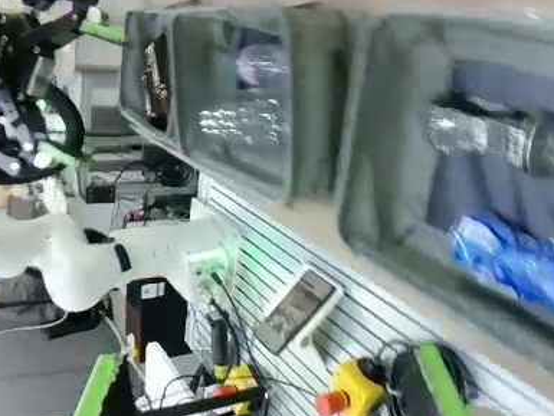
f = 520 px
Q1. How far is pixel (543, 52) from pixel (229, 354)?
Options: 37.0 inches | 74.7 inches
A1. 37.0 inches

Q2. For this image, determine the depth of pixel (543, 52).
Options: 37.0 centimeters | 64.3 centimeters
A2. 37.0 centimeters

